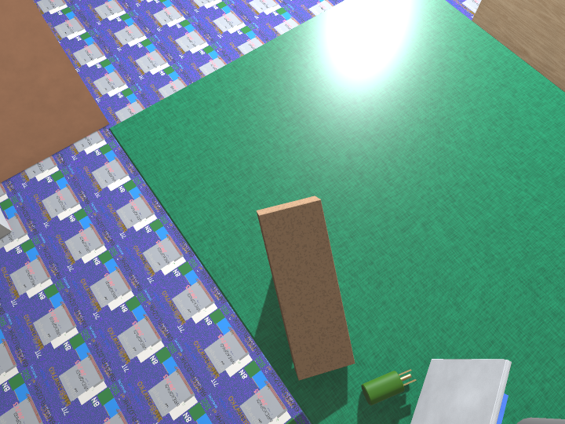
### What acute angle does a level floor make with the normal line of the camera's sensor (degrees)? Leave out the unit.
65

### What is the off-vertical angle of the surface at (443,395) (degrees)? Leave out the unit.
12

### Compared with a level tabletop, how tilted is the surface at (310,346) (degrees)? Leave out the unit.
36

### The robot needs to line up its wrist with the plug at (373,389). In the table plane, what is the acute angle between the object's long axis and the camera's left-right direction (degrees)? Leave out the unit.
21

